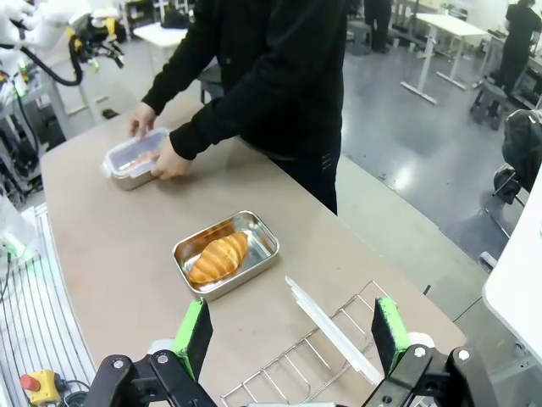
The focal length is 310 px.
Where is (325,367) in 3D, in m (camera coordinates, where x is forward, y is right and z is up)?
(0.469, 0.094, -0.266)

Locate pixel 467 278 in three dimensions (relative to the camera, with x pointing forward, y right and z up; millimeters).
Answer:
(1496, 1141, -393)

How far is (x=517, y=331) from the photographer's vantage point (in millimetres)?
477

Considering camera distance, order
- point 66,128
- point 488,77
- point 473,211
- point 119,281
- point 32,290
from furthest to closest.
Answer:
1. point 488,77
2. point 66,128
3. point 473,211
4. point 32,290
5. point 119,281

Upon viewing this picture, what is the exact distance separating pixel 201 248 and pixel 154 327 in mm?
184

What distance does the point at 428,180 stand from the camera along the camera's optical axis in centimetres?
201.2

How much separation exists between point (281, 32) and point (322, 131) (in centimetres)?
28.4

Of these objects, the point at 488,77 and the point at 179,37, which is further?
the point at 488,77

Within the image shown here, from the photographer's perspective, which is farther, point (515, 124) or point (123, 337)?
point (515, 124)

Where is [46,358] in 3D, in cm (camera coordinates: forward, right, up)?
(55.8, -56.4, -37.0)

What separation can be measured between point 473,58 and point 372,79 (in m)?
2.516

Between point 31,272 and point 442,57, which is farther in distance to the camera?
point 442,57

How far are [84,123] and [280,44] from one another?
283.2 cm

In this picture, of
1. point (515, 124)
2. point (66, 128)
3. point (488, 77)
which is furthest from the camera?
point (488, 77)

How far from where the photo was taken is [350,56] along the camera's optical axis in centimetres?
348.1

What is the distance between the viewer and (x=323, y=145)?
788 millimetres

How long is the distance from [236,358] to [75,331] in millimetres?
448

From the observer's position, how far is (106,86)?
2998 millimetres

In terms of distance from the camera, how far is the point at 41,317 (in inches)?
24.63

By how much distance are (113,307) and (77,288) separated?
11.0 cm

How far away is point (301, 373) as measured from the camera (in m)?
0.463

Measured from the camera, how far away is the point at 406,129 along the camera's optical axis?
2422 millimetres

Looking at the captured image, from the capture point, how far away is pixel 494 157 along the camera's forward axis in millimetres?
2219
